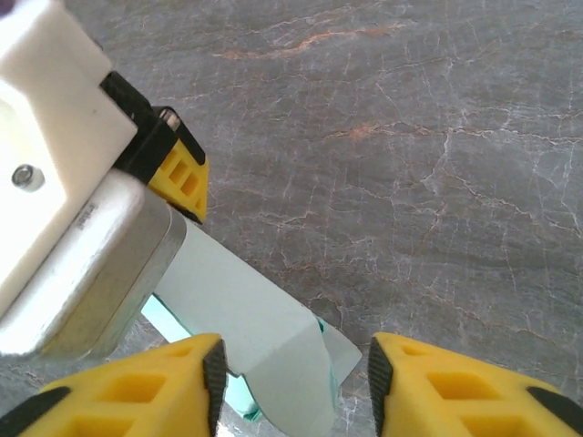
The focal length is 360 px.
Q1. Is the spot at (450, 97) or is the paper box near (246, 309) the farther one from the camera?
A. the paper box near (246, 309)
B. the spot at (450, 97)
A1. B

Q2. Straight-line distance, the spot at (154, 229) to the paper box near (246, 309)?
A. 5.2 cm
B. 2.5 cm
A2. A

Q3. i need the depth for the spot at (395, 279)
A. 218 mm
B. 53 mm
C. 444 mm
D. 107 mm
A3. A

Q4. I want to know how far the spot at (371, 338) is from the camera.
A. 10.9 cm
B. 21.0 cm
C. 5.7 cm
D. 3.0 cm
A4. B

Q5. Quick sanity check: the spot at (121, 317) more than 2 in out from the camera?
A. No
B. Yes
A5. B

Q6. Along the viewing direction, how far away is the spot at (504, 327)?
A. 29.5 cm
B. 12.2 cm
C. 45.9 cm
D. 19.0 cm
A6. D

